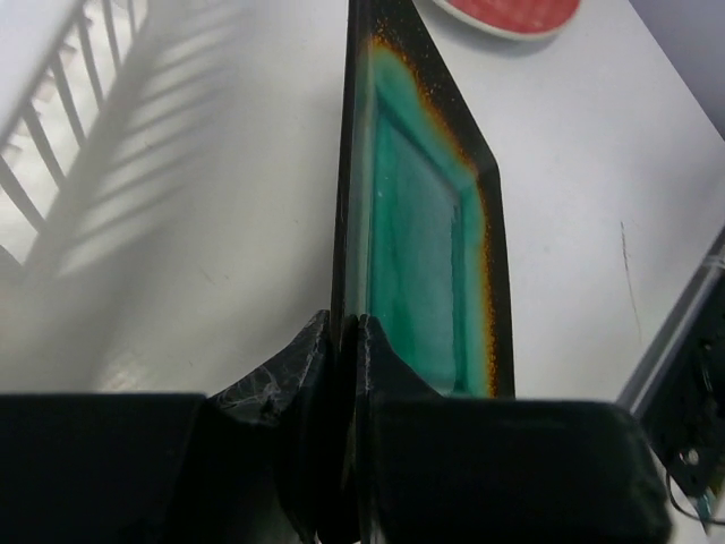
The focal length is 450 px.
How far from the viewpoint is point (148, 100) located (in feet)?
0.78

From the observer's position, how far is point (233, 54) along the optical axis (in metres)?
0.26

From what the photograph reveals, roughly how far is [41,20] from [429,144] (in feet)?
0.67

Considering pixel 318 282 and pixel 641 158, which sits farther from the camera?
pixel 641 158

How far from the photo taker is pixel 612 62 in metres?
0.42

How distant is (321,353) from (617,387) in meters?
0.31

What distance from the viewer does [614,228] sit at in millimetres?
367

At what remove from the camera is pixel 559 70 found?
0.38m

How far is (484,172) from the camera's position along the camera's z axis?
0.29m

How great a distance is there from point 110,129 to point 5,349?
0.12m

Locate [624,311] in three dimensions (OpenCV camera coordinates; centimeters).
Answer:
(20.8, 2.8, 35.0)

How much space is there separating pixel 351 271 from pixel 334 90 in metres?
0.19

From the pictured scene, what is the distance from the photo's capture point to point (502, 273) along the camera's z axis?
298 millimetres

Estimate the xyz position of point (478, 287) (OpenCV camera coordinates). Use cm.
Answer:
(7.0, 0.7, 26.9)

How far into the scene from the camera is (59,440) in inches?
1.25

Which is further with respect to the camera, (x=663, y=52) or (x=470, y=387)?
(x=663, y=52)

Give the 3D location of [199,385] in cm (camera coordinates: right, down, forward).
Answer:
(-8.0, 5.4, 21.8)

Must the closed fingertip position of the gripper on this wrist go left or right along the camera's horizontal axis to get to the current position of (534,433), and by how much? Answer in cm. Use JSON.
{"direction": "right", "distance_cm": 1.8}

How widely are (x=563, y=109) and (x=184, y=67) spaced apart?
0.981 feet

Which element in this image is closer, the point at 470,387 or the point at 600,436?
the point at 600,436

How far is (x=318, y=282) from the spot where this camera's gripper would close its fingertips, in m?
0.11

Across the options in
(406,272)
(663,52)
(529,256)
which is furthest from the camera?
(663,52)

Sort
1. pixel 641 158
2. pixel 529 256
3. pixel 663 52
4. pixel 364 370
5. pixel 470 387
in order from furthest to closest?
pixel 663 52
pixel 641 158
pixel 529 256
pixel 470 387
pixel 364 370

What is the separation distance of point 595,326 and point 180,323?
289 mm

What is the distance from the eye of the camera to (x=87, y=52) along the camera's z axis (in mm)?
230

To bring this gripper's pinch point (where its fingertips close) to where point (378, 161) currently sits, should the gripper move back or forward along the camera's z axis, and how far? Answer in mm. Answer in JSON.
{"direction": "forward", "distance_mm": 35}

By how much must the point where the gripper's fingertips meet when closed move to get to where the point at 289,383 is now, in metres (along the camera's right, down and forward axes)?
(-0.008, 0.004, -0.063)
